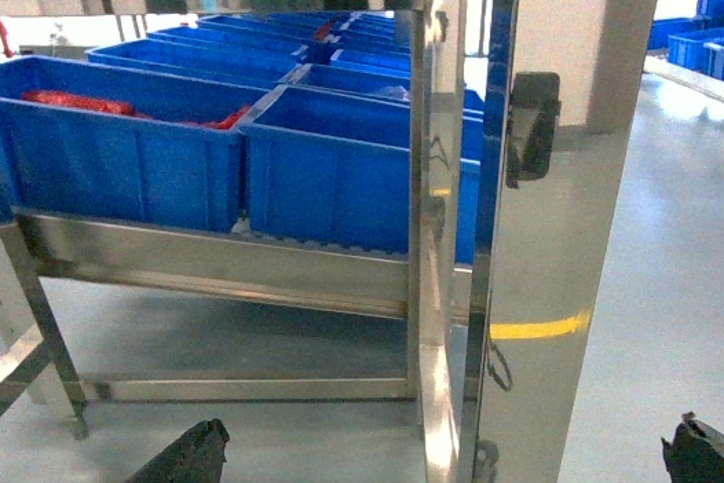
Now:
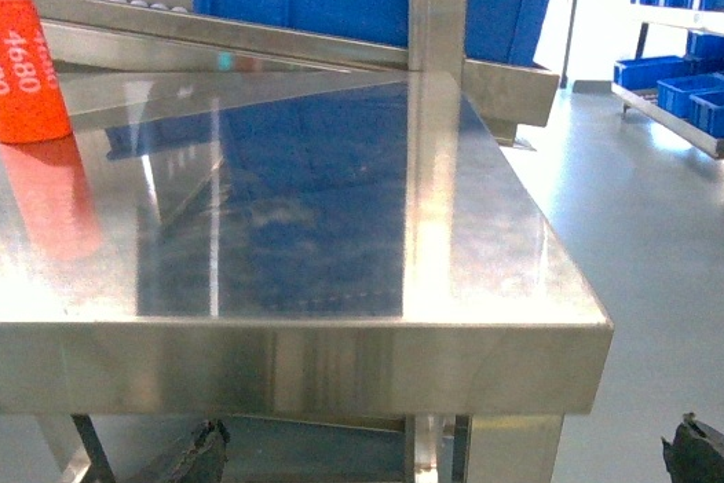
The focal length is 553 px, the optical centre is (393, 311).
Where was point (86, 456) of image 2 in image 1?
[37, 332]
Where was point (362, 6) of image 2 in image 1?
out of view
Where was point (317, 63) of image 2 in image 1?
out of view
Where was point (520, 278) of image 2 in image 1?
out of view
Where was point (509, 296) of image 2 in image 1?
out of view
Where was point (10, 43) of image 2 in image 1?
out of view
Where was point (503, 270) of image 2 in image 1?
out of view
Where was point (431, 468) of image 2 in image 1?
[439, 343]
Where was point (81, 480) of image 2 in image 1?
[37, 357]
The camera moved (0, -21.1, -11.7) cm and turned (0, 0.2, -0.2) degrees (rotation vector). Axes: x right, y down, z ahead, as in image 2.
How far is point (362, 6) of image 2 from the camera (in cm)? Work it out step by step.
Match in image 1: out of view, so can't triangulate
Depth by eye ~ 69.7 cm
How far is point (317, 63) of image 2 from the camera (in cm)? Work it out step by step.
Match in image 1: out of view, so can't triangulate
Depth by eye ~ 68.3 cm
